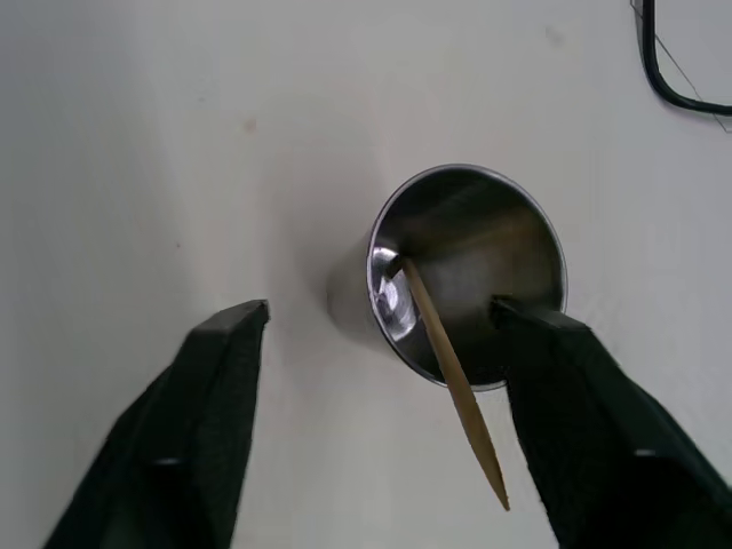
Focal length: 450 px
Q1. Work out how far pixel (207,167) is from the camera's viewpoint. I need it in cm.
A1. 20.3

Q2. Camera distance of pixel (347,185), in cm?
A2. 22.1

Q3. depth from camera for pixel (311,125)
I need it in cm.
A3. 22.0

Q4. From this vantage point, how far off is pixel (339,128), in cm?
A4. 22.5

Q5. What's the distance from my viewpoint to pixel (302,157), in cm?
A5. 21.7

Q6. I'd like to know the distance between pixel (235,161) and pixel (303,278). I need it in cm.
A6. 6.2

